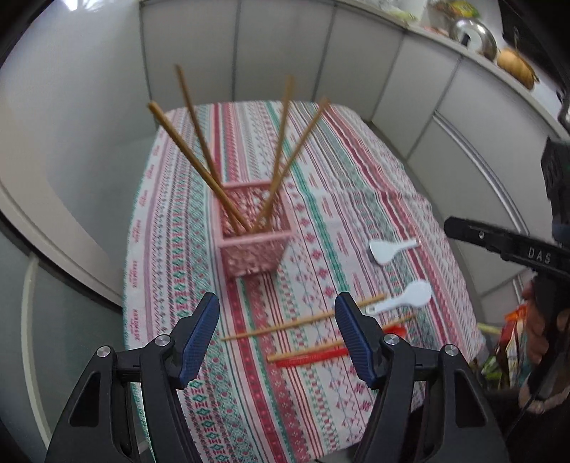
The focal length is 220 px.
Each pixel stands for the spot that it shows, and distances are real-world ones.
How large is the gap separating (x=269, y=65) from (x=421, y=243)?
93.3cm

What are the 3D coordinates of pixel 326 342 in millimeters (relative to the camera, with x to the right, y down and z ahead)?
(61, 130, 254)

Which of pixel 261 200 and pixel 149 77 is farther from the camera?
pixel 149 77

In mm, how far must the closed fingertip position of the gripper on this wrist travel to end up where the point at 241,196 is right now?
150

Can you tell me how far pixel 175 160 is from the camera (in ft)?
1.268

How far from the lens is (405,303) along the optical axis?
0.959 feet

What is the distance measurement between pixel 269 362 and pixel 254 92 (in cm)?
105.6

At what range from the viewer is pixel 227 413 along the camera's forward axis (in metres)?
0.191

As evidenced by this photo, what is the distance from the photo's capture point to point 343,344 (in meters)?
0.255

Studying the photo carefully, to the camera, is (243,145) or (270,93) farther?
(270,93)

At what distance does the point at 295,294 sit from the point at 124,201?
0.639m

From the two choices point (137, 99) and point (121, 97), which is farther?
point (137, 99)

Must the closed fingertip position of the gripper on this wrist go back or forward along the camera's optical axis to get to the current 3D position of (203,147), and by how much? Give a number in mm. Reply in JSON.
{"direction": "forward", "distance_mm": 51}

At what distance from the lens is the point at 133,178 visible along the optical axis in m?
0.649

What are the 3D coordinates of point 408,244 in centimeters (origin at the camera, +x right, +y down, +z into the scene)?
(23.6, 0.7, 35.1)

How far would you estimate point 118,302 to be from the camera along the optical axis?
299 millimetres

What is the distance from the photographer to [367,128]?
557 millimetres

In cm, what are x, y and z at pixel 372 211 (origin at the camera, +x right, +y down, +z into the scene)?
(17.4, -5.5, 37.7)

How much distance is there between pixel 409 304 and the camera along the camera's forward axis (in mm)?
293

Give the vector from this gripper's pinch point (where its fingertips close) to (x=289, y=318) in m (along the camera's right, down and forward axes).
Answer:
(0.013, 0.064, 0.135)

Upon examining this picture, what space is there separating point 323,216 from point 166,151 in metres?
0.349

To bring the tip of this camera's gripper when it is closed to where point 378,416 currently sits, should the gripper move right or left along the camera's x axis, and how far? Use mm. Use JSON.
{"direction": "right", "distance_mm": 28}

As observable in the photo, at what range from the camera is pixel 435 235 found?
1.230ft

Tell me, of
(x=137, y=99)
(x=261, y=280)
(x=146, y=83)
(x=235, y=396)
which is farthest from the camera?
(x=146, y=83)

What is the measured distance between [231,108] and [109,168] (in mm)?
396

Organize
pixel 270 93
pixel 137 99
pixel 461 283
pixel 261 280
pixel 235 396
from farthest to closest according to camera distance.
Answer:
pixel 270 93 → pixel 137 99 → pixel 461 283 → pixel 261 280 → pixel 235 396

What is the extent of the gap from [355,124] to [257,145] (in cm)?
32.8
